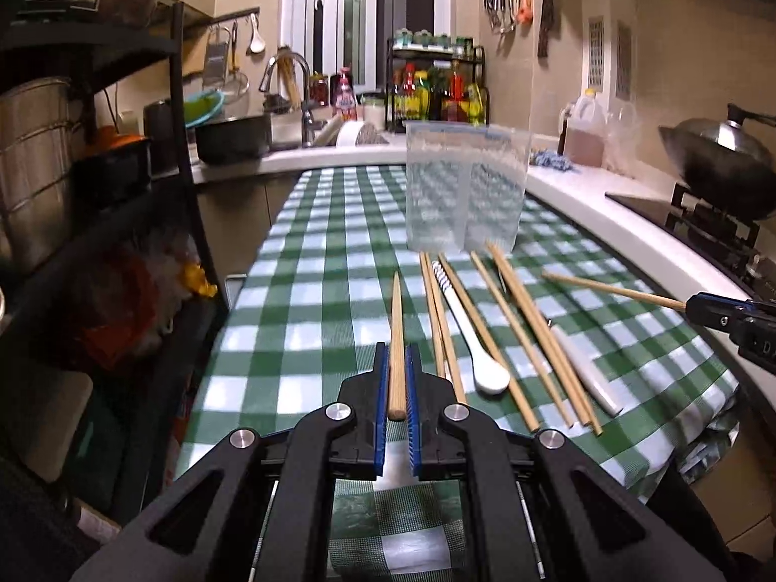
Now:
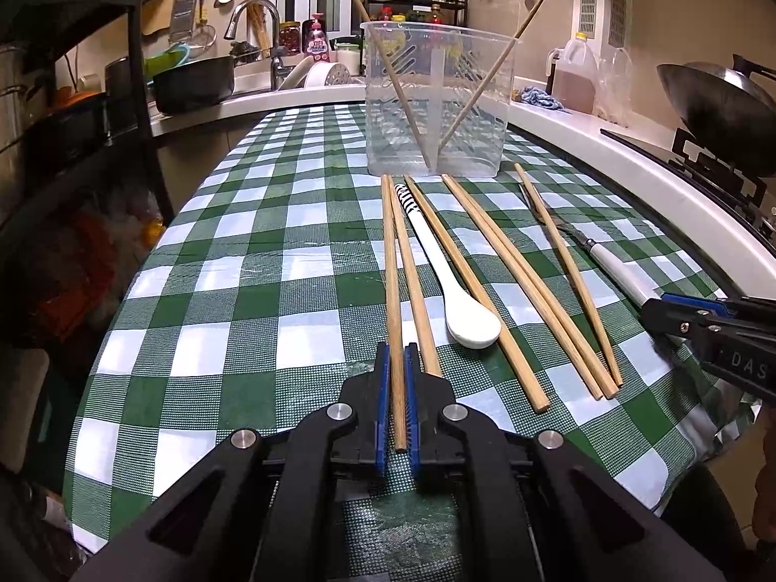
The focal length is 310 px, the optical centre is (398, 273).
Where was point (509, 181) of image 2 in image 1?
[523, 255]
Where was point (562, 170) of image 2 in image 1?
[569, 238]
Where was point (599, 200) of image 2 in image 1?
[598, 266]
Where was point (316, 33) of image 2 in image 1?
[344, 88]
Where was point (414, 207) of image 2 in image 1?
[448, 285]
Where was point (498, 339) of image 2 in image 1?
[508, 387]
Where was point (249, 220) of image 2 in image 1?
[317, 291]
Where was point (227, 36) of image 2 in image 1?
[261, 89]
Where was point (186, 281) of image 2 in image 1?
[275, 341]
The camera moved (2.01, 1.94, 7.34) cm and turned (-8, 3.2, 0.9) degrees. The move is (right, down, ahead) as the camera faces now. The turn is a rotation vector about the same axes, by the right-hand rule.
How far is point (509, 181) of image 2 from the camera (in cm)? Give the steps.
Same point in image 1: (523, 255)
Lens distortion: too large to triangulate
Depth by eye ≈ 30.4 cm
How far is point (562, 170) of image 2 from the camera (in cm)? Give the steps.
Same point in image 1: (569, 238)
Lens distortion: too large to triangulate
Depth by eye ≈ 35.5 cm
